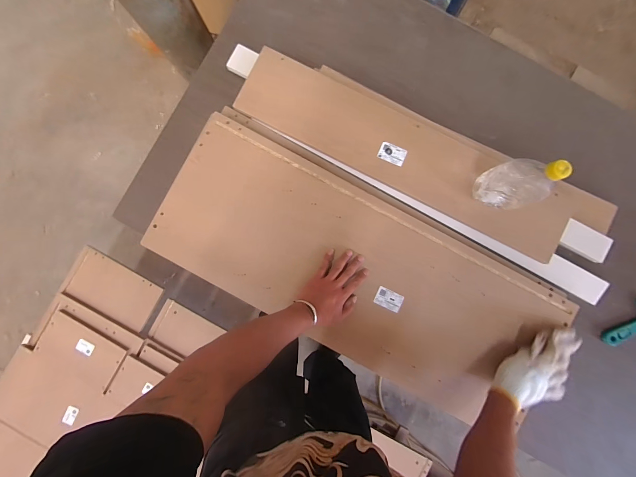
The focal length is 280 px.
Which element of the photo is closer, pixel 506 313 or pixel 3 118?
pixel 506 313

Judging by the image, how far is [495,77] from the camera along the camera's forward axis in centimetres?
67.1

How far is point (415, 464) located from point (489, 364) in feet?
2.422

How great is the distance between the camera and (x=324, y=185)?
645 millimetres

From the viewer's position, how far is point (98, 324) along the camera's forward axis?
0.999m

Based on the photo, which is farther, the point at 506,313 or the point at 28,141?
the point at 28,141

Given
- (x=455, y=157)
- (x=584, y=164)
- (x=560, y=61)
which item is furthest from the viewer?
(x=560, y=61)

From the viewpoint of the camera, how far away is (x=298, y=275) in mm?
645

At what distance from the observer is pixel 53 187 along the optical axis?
127.2 centimetres

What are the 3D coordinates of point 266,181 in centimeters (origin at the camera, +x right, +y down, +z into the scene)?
(-11.8, -13.1, 64.6)

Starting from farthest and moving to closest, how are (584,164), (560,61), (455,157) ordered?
(560,61) → (584,164) → (455,157)

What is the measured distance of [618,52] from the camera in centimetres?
123.0

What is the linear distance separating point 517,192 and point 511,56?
34.6 centimetres

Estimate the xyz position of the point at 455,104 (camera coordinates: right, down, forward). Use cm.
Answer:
(34.3, -33.3, 70.5)

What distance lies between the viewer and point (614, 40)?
122.7 centimetres

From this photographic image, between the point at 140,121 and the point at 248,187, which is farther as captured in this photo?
the point at 140,121

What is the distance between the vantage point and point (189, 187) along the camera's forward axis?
2.099 ft

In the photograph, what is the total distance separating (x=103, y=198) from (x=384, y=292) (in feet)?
4.577

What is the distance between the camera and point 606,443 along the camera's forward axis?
708 millimetres

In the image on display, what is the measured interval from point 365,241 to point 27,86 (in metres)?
1.741

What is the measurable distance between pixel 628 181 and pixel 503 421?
910 millimetres

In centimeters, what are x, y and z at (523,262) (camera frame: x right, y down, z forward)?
(49.5, 5.9, 68.3)

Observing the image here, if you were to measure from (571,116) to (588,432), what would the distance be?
2.597ft
